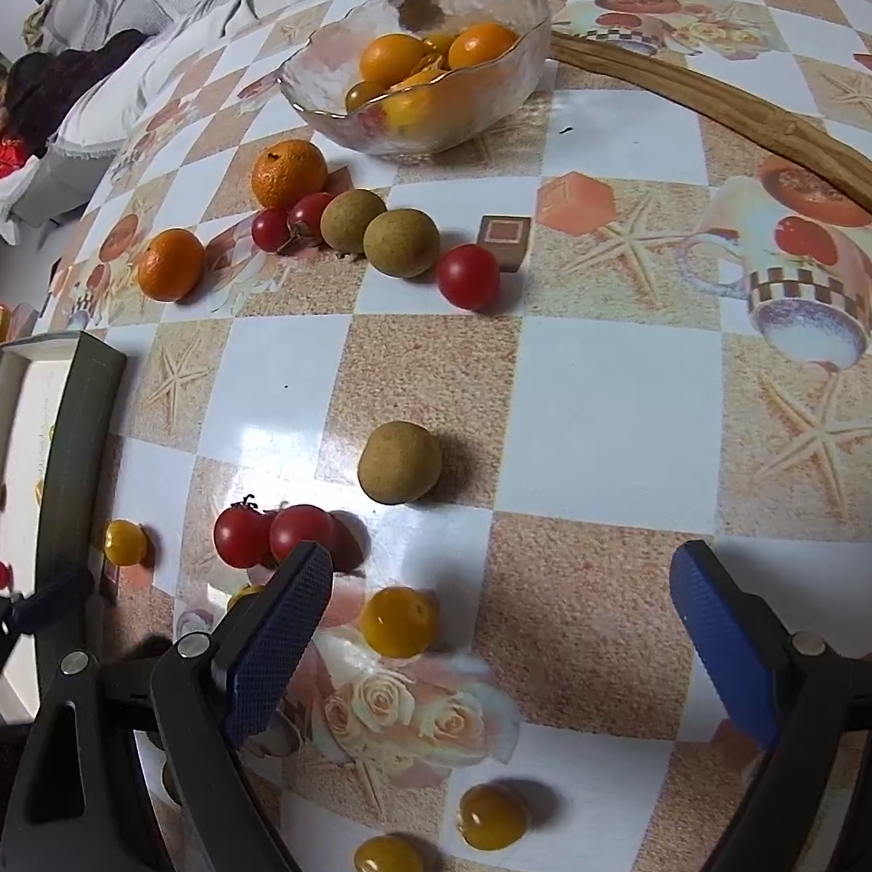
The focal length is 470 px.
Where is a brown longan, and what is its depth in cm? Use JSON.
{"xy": [400, 463], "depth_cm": 13.0}
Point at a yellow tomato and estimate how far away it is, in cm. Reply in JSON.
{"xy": [398, 620], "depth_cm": 12.1}
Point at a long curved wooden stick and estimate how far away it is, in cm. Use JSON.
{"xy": [840, 180], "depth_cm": 13.4}
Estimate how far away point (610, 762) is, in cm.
11.2
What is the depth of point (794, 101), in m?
0.156
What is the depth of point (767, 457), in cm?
12.6
